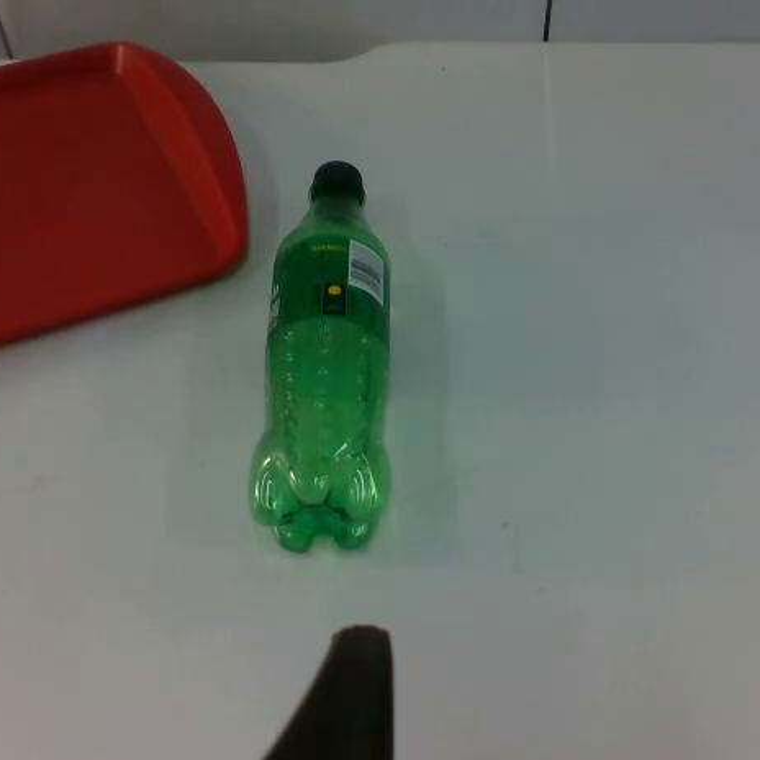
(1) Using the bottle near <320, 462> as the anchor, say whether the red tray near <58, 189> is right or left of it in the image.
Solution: Left
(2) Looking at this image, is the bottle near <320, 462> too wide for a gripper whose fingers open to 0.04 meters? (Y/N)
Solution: Y
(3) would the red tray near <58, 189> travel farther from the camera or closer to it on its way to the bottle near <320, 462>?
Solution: Closer
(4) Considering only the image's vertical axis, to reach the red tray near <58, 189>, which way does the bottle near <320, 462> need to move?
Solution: Up
